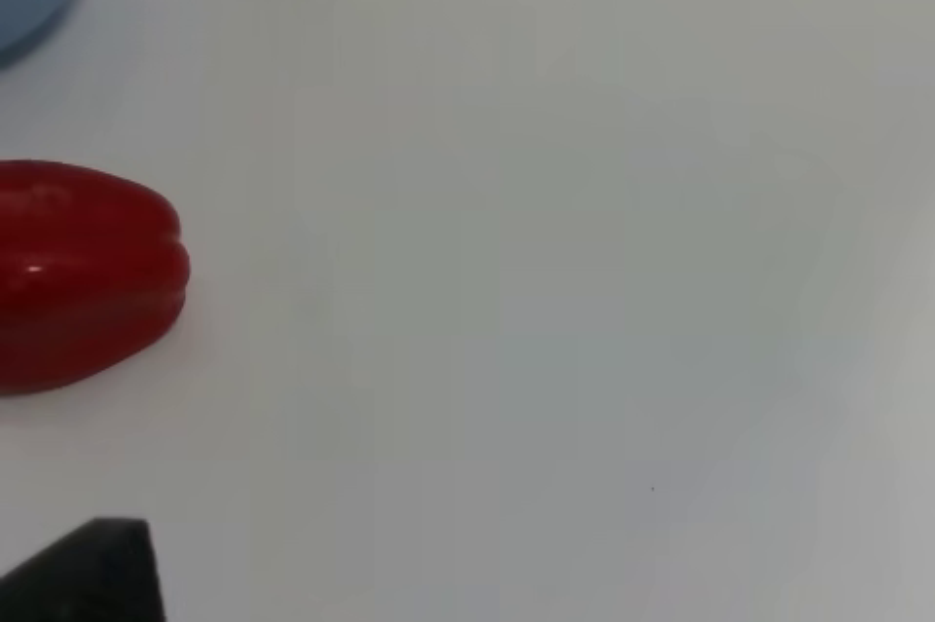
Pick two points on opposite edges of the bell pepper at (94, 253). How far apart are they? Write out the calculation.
Physical span ~ 7.6 cm
Edges: (94, 172), (94, 373)
Apparent span = 373 - 172 = 201 px
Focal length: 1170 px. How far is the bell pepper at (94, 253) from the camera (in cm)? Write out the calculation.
Distance from the camera = focal length * physical span / apparent span = 1170 * 7.6 / 201 = 44.2 cm
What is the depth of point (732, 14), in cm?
63.0
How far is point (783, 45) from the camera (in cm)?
61.6
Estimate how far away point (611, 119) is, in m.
0.57
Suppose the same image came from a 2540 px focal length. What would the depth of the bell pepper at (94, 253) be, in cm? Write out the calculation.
Distance from the camera = focal length * physical span / apparent span = 2540 * 7.6 / 201 = 96.0 cm
